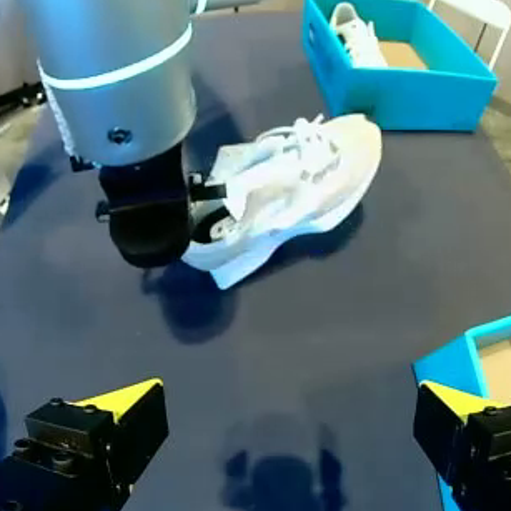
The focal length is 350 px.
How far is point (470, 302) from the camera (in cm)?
45.8
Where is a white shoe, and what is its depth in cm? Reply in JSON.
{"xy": [300, 183], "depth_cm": 37.8}
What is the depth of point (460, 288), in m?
0.467
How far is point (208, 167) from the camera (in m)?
0.545
